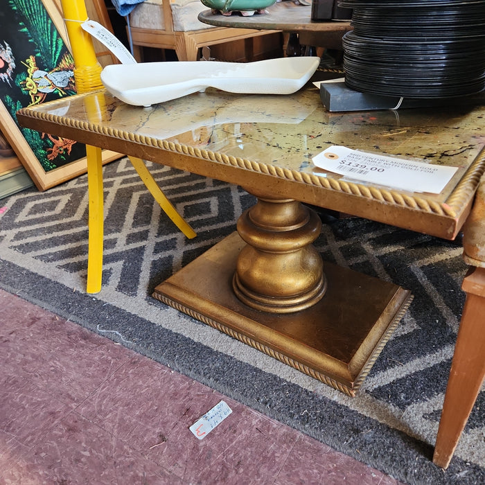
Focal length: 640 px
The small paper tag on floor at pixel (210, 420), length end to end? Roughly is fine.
6 cm
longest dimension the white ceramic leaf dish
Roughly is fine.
34 cm
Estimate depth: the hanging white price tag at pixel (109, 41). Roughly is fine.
105 cm
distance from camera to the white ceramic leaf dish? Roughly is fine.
102 cm
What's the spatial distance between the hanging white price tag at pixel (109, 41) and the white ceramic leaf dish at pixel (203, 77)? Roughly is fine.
17 cm
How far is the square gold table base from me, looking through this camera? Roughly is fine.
99 cm
